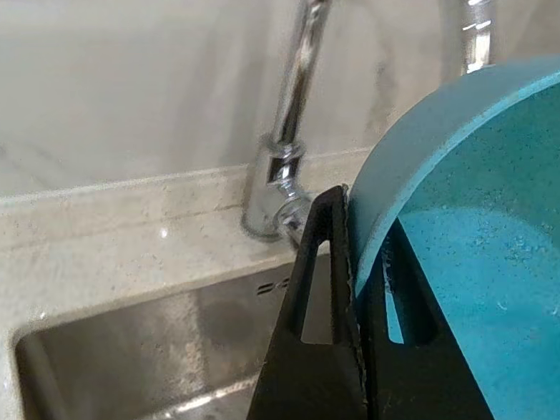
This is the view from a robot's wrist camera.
**Question:** Which of pixel (538, 154) and pixel (347, 169) is at the greater distance from the camera? Use a full sentence.
**Answer:** From the camera's viewpoint, the farther of pixel (538, 154) and pixel (347, 169) is pixel (347, 169).

**Question:** How far apart, point to point, are pixel (347, 169) and pixel (480, 366)? Tell me briefly.
**Answer:** The Euclidean distance from pixel (347, 169) to pixel (480, 366) measures 0.49 m.

**Question:** How far back from the lens is pixel (527, 264)? Tell me briefly.
**Answer:** Judging by eye, pixel (527, 264) is 0.16 m from the camera.

**Question:** How distant is pixel (512, 190) from pixel (508, 170)? Use a full sentence.
**Answer:** Measured point to point, pixel (508, 170) and pixel (512, 190) are 0.01 m apart.

**Question:** How much distance separates the camera from pixel (512, 190)? Tell me briefly.
**Answer:** Measured from the camera, pixel (512, 190) is 0.16 m away.

